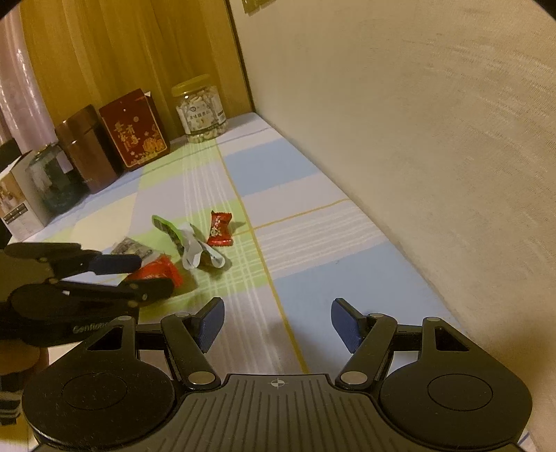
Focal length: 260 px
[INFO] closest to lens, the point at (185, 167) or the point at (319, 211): the point at (319, 211)
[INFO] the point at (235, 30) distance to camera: 46 centimeters
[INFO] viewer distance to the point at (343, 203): 29 centimeters
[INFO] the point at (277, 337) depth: 19 centimeters
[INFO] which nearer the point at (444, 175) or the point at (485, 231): the point at (485, 231)
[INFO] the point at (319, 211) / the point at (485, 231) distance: 19 centimeters
